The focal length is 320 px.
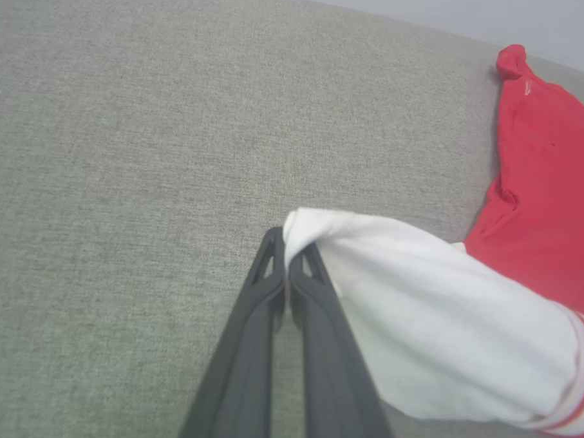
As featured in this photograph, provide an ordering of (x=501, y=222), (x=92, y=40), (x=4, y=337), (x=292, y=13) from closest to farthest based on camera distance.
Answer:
(x=4, y=337) < (x=501, y=222) < (x=92, y=40) < (x=292, y=13)

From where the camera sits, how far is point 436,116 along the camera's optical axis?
9.54 inches

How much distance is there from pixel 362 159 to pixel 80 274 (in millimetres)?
165

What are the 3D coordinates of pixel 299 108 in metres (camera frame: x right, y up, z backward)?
(0.005, 0.077, -0.217)

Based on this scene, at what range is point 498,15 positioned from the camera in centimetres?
54.2

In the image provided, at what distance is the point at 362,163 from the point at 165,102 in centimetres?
13.1

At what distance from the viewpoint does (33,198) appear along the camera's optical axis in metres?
0.150

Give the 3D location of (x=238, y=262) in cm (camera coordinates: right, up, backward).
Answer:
(-2.6, -2.1, -15.3)

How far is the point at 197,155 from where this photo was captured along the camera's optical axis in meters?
0.180

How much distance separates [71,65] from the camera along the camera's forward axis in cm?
20.4

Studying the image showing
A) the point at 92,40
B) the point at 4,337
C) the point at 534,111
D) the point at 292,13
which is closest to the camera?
the point at 4,337

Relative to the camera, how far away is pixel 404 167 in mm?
204

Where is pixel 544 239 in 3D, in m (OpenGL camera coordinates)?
(0.157, -0.013, -0.187)

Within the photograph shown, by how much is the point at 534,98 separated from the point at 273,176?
27.0 centimetres

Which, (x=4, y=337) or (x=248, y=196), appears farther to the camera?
(x=248, y=196)

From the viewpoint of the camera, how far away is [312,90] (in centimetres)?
23.2

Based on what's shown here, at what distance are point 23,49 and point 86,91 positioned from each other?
6.9 cm

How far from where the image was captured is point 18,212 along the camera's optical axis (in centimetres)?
14.6

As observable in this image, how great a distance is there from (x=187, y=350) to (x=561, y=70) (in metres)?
0.519

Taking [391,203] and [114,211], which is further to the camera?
[391,203]

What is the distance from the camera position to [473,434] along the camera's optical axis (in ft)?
0.451

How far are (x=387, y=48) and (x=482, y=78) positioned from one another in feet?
0.324

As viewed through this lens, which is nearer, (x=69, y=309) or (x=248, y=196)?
(x=69, y=309)
